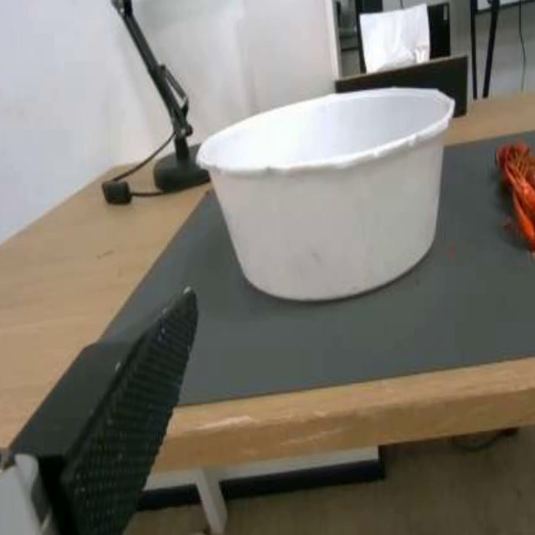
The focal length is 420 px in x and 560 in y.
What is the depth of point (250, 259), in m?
0.345
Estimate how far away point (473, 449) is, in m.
1.154
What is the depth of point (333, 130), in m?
0.477
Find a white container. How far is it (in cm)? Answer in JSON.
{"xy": [327, 183], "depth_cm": 29.0}
